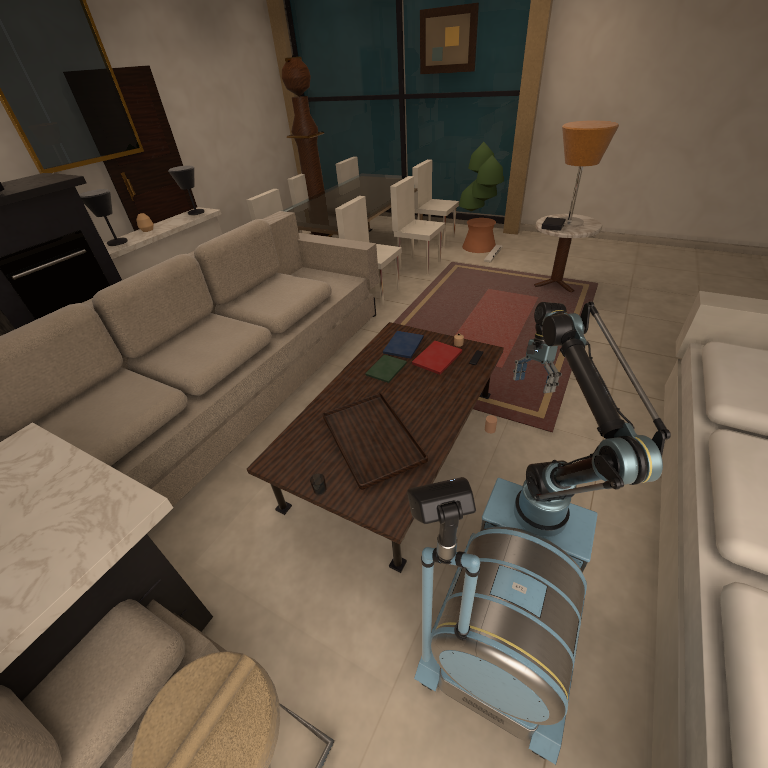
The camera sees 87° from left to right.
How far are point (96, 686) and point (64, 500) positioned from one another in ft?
2.021

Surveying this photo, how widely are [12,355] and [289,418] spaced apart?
1.571 m

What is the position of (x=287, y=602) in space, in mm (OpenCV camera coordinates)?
(-473, 1072, 1997)

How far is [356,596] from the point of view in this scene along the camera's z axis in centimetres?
199.8

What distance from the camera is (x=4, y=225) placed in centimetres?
268.1

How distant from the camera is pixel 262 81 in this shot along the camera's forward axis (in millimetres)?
5679

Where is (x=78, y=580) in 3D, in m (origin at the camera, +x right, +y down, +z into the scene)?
(-0.927, 0.596, 1.234)

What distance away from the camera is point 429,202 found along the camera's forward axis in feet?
17.557

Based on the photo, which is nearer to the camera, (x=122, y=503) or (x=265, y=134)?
(x=122, y=503)

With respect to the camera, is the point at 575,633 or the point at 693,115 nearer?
the point at 575,633

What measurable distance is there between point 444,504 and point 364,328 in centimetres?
313.5

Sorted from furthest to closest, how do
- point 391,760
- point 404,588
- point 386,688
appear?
point 404,588, point 386,688, point 391,760

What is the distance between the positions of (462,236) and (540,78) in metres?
1.870

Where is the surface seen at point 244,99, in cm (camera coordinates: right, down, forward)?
(-188.7, -384.8, 550.4)

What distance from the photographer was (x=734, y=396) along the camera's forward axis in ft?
6.869

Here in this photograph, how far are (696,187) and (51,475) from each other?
243.66 inches

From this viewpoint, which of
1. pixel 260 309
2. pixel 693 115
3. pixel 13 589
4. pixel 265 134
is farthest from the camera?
pixel 265 134

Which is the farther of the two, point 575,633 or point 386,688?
point 386,688

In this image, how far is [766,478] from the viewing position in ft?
5.604

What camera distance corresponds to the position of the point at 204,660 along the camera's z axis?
121.4 cm

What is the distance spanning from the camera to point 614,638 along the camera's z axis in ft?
5.868

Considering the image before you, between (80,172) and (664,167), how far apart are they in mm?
6240

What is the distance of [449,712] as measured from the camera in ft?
5.339
